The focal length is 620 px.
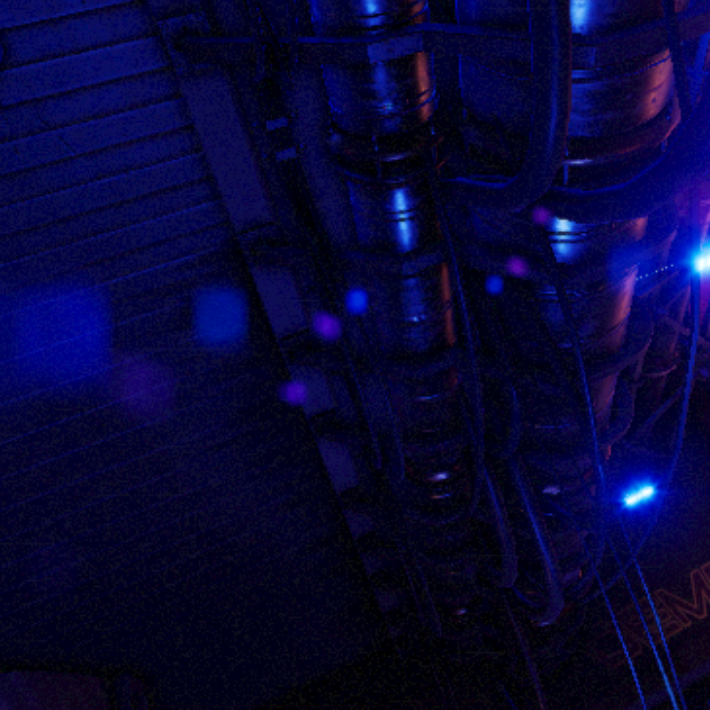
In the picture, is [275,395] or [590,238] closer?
[590,238]

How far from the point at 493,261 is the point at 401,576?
28.6 feet

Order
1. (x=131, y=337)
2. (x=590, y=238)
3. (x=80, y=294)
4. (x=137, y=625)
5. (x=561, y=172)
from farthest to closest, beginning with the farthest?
(x=137, y=625)
(x=131, y=337)
(x=80, y=294)
(x=590, y=238)
(x=561, y=172)

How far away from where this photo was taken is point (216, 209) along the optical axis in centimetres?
618

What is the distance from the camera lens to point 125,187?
18.9 ft

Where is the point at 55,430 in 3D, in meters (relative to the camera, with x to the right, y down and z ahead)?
(-3.26, 0.78, 7.57)

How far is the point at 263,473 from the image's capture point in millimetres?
9406

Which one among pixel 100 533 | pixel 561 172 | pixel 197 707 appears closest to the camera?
pixel 561 172

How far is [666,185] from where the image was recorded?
102 inches

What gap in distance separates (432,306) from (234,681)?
36.1 feet

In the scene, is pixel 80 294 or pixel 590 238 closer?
pixel 590 238

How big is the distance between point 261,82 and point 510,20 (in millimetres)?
2125

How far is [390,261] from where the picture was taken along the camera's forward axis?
5523 millimetres

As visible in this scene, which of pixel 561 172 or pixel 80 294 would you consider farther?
pixel 80 294

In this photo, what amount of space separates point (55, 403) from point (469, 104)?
17.8 ft

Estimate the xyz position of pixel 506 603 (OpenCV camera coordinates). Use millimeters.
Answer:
(2456, 3855, 10005)

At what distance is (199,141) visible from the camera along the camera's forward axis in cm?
525

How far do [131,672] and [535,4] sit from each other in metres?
12.7

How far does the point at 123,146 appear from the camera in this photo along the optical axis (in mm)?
5502

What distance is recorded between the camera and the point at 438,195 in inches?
197

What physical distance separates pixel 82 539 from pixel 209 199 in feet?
17.6

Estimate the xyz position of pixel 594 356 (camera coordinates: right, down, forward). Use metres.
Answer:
(2.50, 0.00, 6.20)

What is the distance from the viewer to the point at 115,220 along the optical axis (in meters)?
5.97
